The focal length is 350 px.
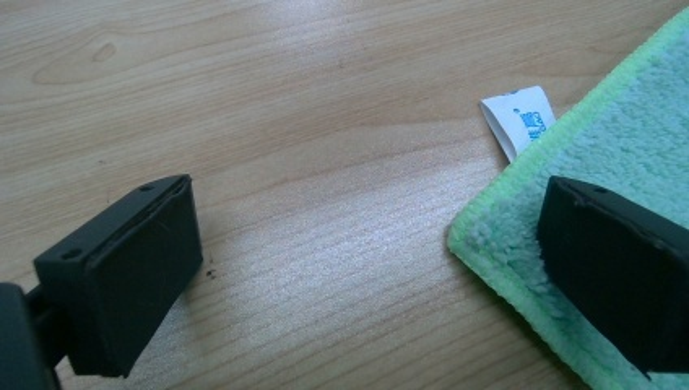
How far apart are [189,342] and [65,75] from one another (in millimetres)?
102

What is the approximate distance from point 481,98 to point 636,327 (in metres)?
0.081

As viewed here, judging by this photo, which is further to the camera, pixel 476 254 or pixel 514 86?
pixel 514 86

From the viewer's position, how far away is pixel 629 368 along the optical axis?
78mm

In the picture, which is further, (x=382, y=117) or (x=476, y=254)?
(x=382, y=117)

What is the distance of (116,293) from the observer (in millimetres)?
59

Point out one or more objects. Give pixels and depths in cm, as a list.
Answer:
- towel (618, 138): 9.8 cm
- white label (520, 122): 11.4 cm

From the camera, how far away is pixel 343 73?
0.402 ft

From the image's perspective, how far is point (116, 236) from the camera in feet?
0.198

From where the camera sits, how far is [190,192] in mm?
83

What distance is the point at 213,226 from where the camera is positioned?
100mm

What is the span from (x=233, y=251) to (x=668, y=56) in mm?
143

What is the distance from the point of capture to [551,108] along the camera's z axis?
0.118m

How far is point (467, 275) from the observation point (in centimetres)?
9.6

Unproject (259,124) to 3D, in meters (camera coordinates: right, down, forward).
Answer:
(-0.028, -0.023, 0.114)

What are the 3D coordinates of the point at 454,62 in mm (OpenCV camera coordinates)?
(39, -47, 125)

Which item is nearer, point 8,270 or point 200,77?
point 8,270

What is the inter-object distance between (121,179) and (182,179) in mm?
38
